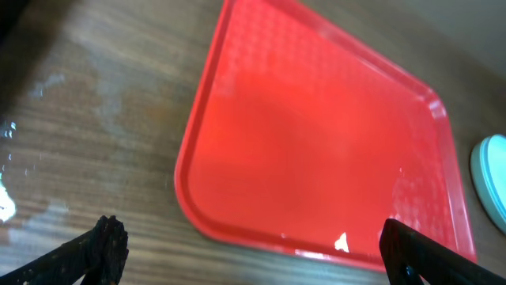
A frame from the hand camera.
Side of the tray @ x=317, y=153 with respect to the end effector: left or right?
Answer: Right.
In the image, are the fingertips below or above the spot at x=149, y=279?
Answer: Above.
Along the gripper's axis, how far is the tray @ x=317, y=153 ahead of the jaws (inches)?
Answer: About 7.1 inches.
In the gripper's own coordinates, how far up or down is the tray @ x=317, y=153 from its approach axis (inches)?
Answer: Down: 2.5 inches.
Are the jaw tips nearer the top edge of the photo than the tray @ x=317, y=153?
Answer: No.
